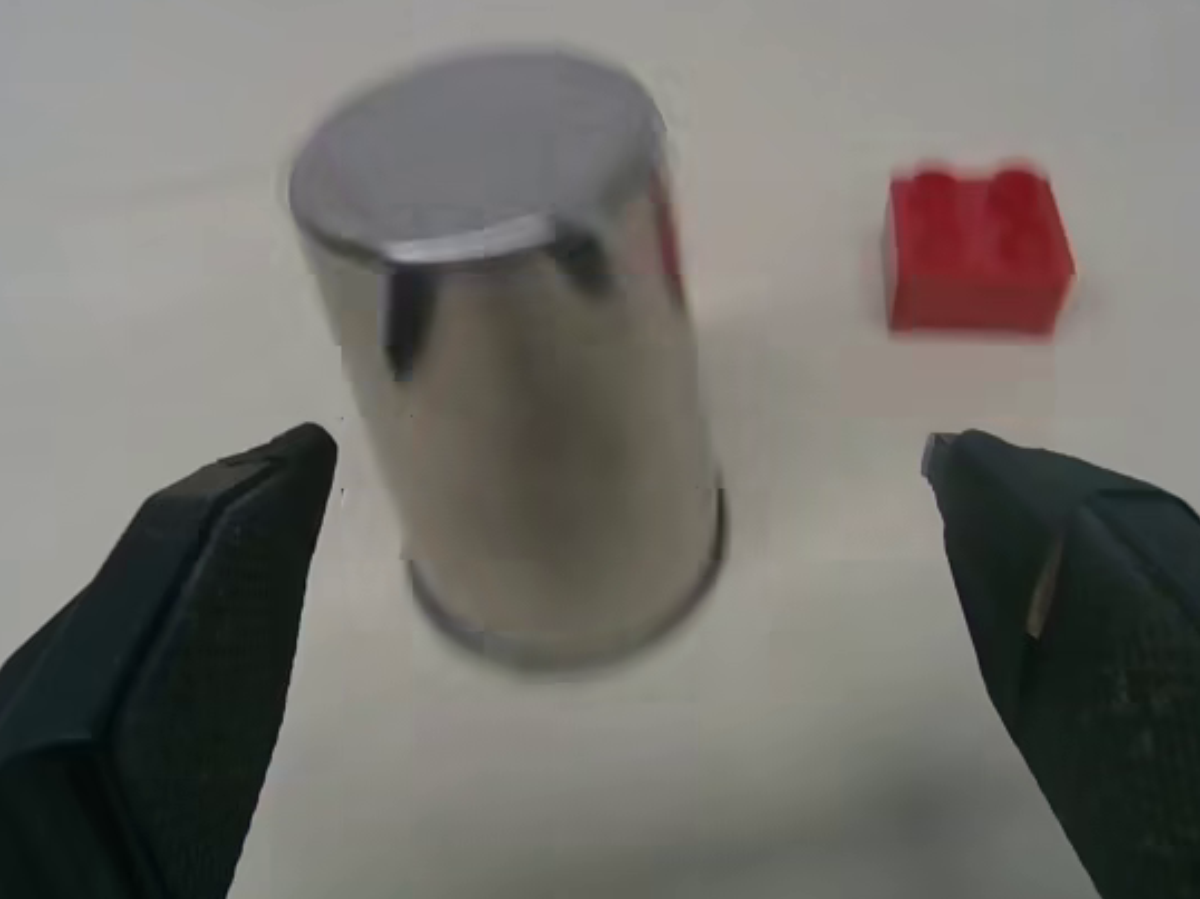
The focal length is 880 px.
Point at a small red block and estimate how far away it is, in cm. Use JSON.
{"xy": [980, 248], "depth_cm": 17.6}
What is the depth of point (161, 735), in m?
0.061
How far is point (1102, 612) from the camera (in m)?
0.068
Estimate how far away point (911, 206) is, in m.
0.184
